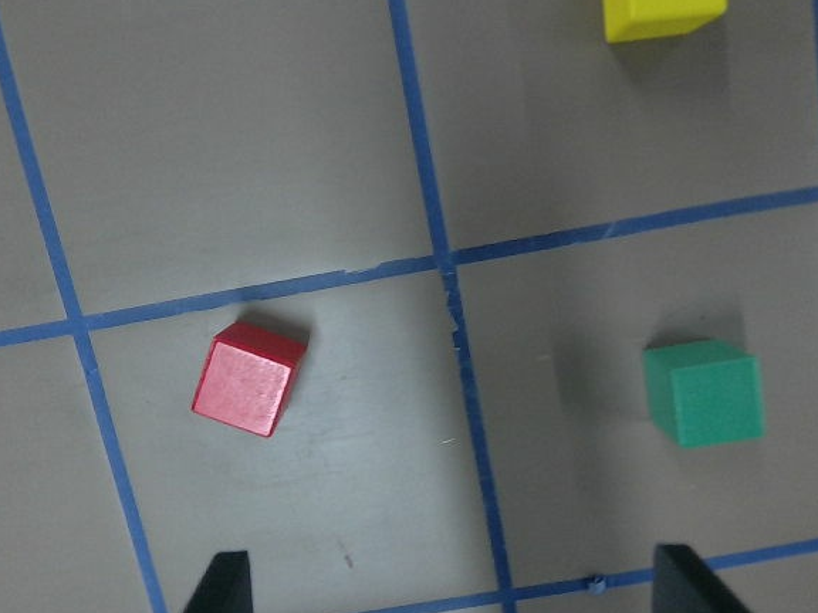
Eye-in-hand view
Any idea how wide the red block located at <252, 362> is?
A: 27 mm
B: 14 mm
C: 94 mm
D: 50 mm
D
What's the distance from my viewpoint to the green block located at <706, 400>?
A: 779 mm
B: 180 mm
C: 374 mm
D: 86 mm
C
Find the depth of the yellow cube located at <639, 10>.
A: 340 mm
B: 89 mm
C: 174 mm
A
